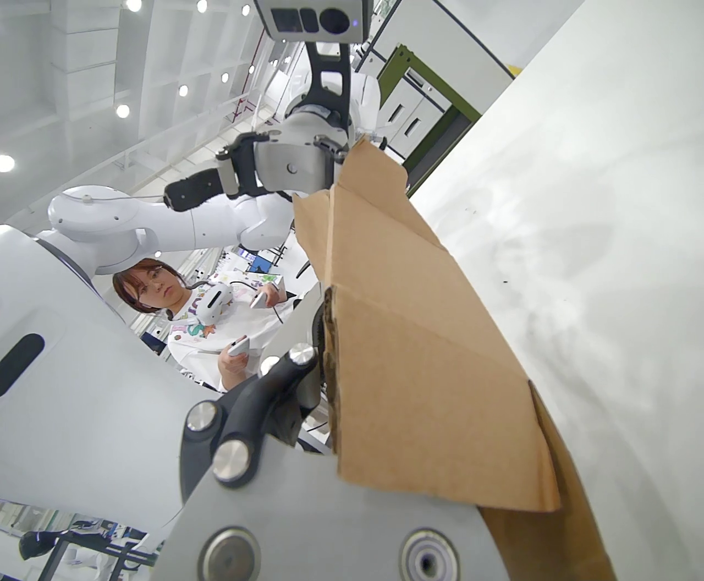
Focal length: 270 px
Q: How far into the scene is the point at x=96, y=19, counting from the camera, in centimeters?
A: Around 269.0 cm.
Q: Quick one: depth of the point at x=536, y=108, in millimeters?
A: Around 323 mm.
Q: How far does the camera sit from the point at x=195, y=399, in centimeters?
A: Around 39.9 cm.
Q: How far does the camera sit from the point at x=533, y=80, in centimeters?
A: Around 34.8 cm.
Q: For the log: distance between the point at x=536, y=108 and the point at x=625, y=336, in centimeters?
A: Around 31.1 cm.
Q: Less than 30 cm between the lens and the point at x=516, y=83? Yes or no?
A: No.
